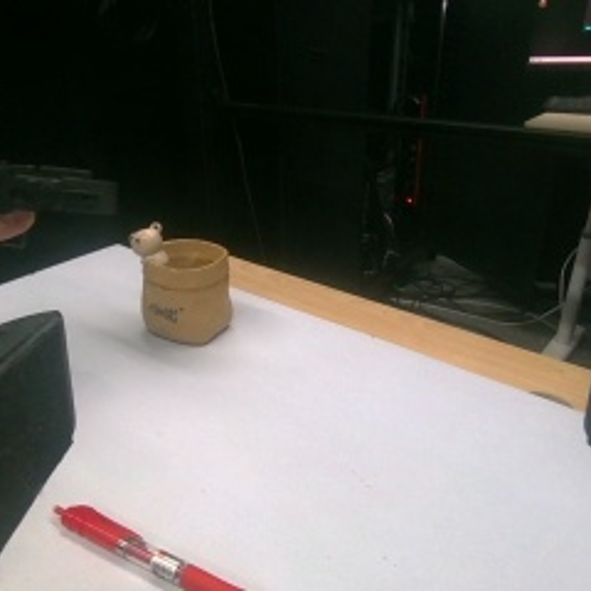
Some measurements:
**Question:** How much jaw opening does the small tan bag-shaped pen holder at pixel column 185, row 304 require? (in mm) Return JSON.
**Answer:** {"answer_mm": 75}

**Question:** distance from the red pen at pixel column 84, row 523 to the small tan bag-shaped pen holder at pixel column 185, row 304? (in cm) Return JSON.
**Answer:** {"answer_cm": 21.1}

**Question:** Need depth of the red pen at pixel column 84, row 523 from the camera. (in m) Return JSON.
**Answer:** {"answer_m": 0.300}

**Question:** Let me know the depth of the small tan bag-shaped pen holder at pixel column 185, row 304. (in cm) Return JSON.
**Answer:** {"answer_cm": 47.0}

